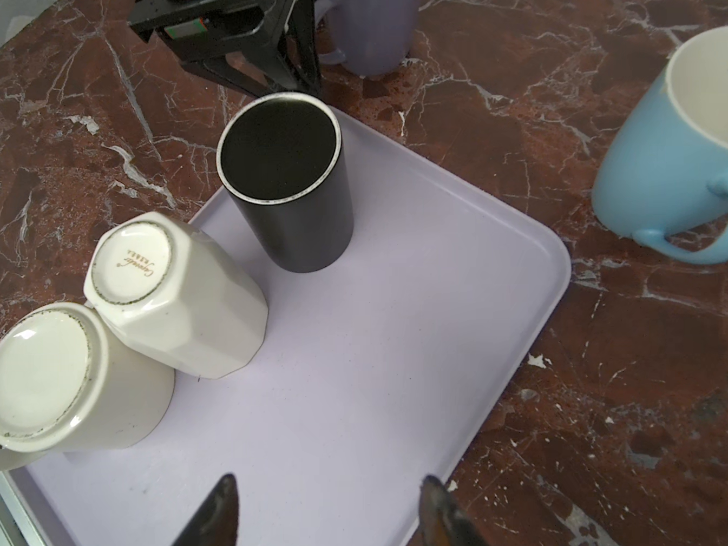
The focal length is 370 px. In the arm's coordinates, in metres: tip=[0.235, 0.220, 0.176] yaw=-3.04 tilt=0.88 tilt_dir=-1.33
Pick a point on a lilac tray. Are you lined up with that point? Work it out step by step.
Lilac tray: at (400, 335)
Going straight down, the gripper lands at: (366, 468)
Offset right in the image ≈ 0.028 m
Offset up in the image ≈ 0.083 m
Image right, in the arm's axes = (cos(yaw), sin(yaw)) = (cos(-3.04), sin(-3.04)) = (-0.995, -0.101)
Image up, in the arm's axes = (-sin(yaw), cos(yaw)) = (0.101, -0.995)
Move = offset right × image right + offset up × image up = 0.028 × (-0.995, -0.101) + 0.083 × (0.101, -0.995) = (-0.019, -0.085) m
New position = tip + move = (0.235, 0.220) + (-0.019, -0.085) = (0.216, 0.135) m
Length of the move = √((-0.019)² + (-0.085)²) = 0.087 m
Lined up (within 0.02 m)? 0.087 ≥ 0.02, so no
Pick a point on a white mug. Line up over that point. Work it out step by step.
White mug: at (72, 394)
Going straight down, the gripper lands at: (366, 468)
Offset right in the image ≈ -0.159 m
Offset up in the image ≈ 0.034 m
Image right, in the arm's axes = (cos(yaw), sin(yaw)) = (cos(-3.04), sin(-3.04)) = (-0.995, -0.101)
Image up, in the arm's axes = (-sin(yaw), cos(yaw)) = (0.101, -0.995)
Move = offset right × image right + offset up × image up = -0.159 × (-0.995, -0.101) + 0.034 × (0.101, -0.995) = (0.162, -0.018) m
New position = tip + move = (0.235, 0.220) + (0.162, -0.018) = (0.397, 0.202) m
Length of the move = √(0.162² + (-0.018)²) = 0.163 m
Lined up already (within 0.02 m)? 0.163 ≥ 0.02, so no
